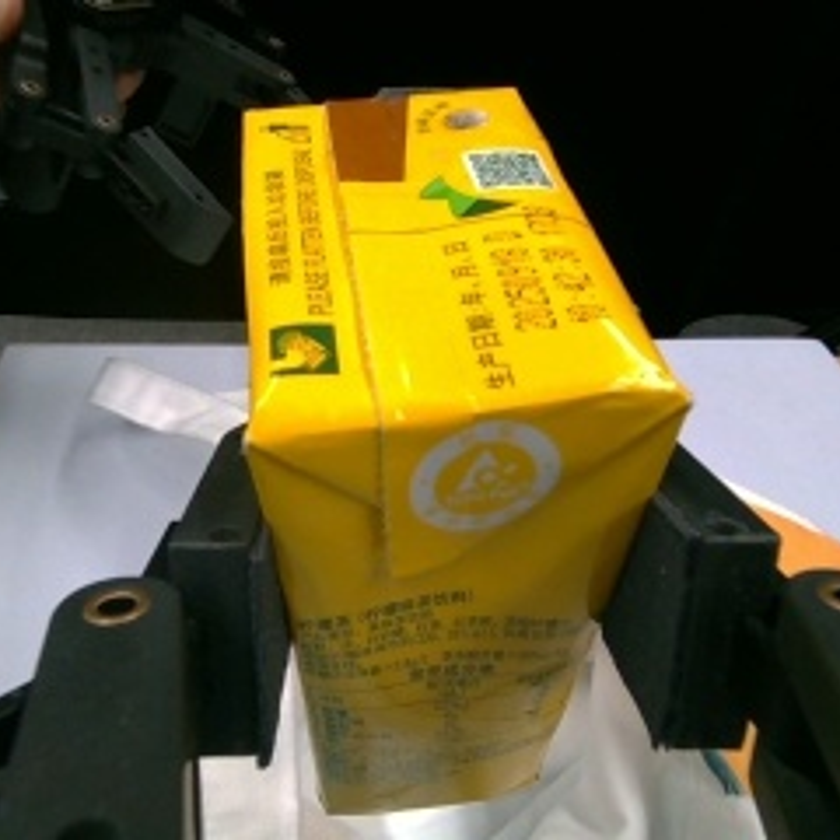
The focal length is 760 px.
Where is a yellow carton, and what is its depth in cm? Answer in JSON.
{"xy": [467, 397], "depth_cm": 6.6}
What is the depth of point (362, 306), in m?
0.073
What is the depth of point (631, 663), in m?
0.083
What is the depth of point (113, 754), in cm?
5.0
